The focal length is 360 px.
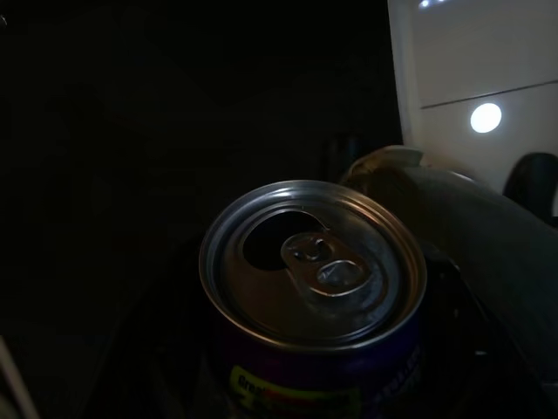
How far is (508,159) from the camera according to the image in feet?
1.80

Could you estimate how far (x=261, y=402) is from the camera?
64 millimetres

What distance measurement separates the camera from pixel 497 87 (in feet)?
1.73

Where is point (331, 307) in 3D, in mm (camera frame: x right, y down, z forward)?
(9, 19, 68)

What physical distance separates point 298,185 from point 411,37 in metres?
0.53

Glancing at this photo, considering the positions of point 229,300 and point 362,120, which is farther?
point 362,120

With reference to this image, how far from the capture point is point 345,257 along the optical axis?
0.251ft

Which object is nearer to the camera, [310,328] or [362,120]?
[310,328]

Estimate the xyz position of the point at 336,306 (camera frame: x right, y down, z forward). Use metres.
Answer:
(0.011, 0.019, 0.068)

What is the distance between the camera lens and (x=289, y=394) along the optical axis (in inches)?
2.48

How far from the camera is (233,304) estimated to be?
69 millimetres

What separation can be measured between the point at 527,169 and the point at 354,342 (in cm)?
61.9

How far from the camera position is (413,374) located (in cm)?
6.9

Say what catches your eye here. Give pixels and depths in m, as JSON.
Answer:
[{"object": "purple drink can", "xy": [314, 289], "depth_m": 0.070}]

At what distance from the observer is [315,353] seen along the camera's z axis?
61mm

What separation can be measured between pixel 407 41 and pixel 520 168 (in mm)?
268

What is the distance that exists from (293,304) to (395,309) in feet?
0.07
